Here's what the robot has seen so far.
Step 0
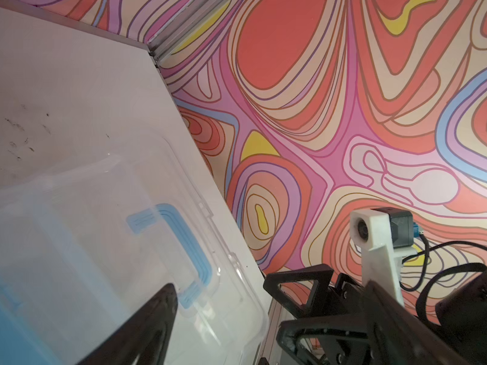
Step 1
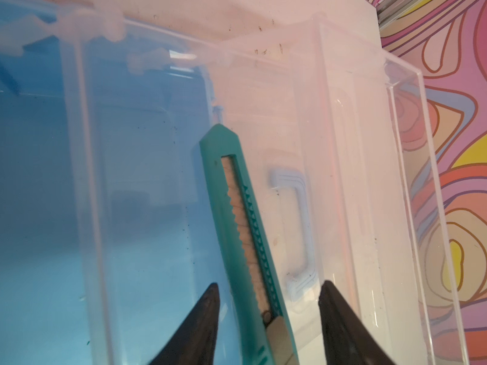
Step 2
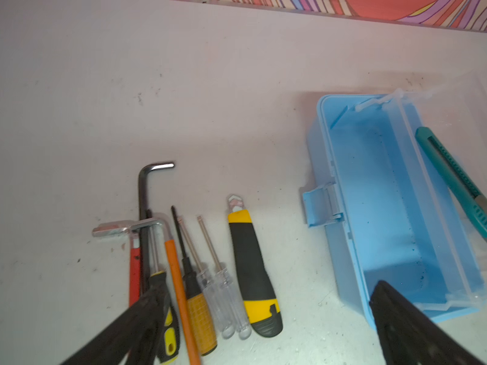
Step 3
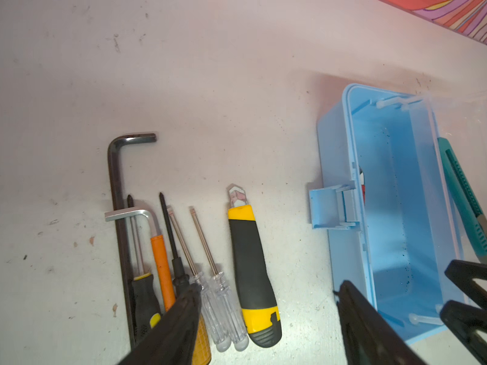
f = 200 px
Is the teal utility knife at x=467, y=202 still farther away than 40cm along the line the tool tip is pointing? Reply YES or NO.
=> NO
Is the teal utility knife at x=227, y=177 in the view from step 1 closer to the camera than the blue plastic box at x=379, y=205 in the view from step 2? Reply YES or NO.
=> YES
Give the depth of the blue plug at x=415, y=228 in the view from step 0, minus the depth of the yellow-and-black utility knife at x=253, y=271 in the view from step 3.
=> -3.0cm
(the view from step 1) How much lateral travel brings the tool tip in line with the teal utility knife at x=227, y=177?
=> 2.1cm to the left
